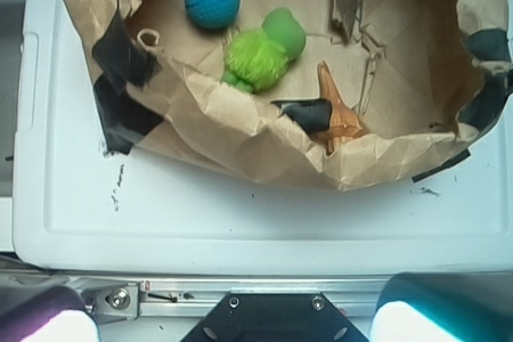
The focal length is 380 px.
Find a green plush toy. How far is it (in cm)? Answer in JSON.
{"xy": [260, 55], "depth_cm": 26.4}
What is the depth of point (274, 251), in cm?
28.9
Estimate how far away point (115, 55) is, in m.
0.18
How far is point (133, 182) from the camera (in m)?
0.29
